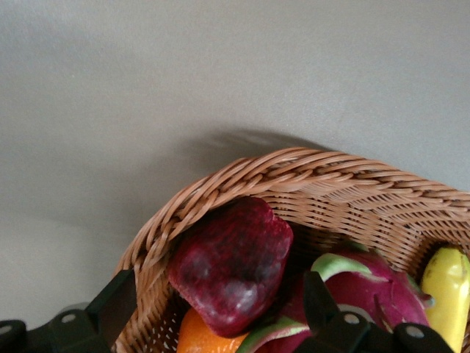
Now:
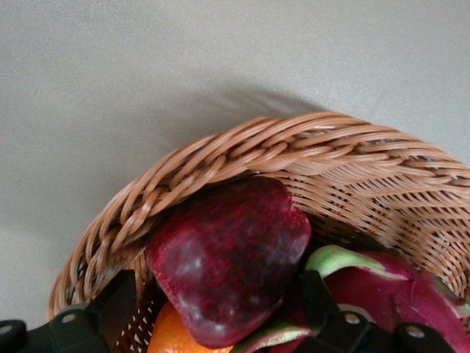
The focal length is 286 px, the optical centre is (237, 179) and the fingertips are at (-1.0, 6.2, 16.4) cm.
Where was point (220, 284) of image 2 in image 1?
[225, 285]
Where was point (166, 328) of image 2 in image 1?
[189, 331]
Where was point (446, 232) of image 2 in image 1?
[415, 223]
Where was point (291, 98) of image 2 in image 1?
[267, 132]
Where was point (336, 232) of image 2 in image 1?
[322, 235]
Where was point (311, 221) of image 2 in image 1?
[294, 227]
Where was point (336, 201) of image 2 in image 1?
[317, 210]
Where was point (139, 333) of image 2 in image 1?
[167, 341]
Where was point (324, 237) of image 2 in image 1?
[313, 241]
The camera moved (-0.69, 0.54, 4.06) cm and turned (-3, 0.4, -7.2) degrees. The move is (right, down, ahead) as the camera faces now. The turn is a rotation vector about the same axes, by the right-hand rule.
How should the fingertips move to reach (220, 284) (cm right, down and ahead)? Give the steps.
Match in image 1: (225, 285)
Lens distortion: small
Corrected for the turn = (225, 285) rotated by (3, -0.4, 7.2) degrees = (211, 266)
Disparity in y = 266 - 284 = -18 px
Pixels from centre = 266 - 179 = 87 px
Depth = (focal length * move down - pixels from centre * move ahead) / disparity = (286 * 0.54 - 87 * 4.06) / (-18) = (154.44 - 353.22) / (-18) = -198.78 / (-18) = 11.0 cm
Right of the camera = (x - centre x) * depth / focal length = (220 - 237) * 11.0 / 286 = -0.7 cm
Down from the camera = (y - centre y) * depth / focal length = (284 - 179) * 11.0 / 286 = 4.0 cm
From the fingertips = (right, down, depth) - fingertips = (-0.7, 4.0, 11.0) - (-1.0, 6.2, 16.4) = (0.3, -2.2, -5.4) cm
Between the fingers? no
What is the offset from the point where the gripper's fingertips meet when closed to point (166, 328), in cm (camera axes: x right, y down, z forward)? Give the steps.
Match in image 1: (189, 331)
Lens distortion: small
Corrected for the turn = (189, 331) rotated by (3, -0.4, 7.2) degrees = (171, 305)
Disparity in y = 305 - 328 = -23 px
Pixels from centre = 305 - 179 = 126 px
Depth = (focal length * move down - pixels from centre * move ahead) / disparity = (286 * 0.54 - 126 * 4.06) / (-23) = (154.44 - 511.56) / (-23) = -357.12 / (-23) = 15.5 cm
Right of the camera = (x - centre x) * depth / focal length = (166 - 237) * 15.5 / 286 = -3.8 cm
Down from the camera = (y - centre y) * depth / focal length = (328 - 179) * 15.5 / 286 = 8.1 cm
From the fingertips = (right, down, depth) - fingertips = (-3.8, 8.1, 15.5) - (-1.0, 6.2, 16.4) = (-2.8, 1.9, -0.9) cm
Between the fingers? no
